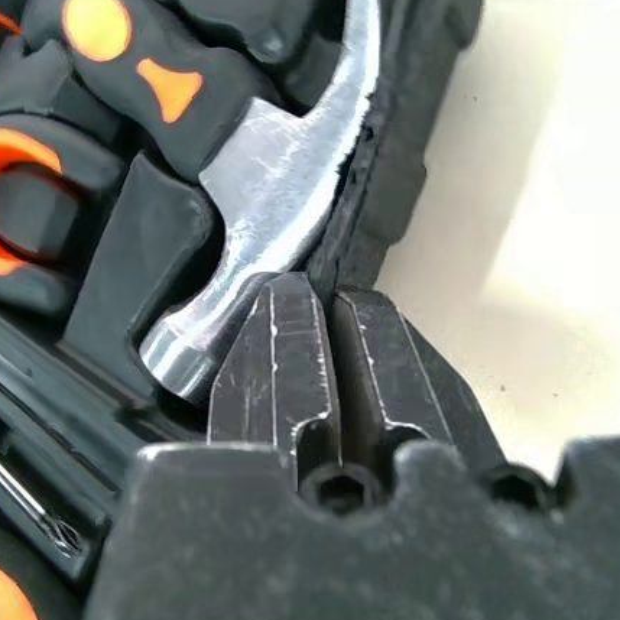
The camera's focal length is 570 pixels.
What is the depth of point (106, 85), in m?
0.138
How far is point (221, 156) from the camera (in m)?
0.117
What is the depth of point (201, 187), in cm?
12.4
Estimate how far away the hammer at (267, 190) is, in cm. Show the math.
Physical size ≈ 8.0 cm
Opposite edges: (152, 373), (380, 13)
Size in the image = sqrt((380 - 152)^2 + (373 - 13)^2) = 426 px
Depth = focal length * physical size / size in the image = 570 * 8.0 / 426 = 10.7 cm
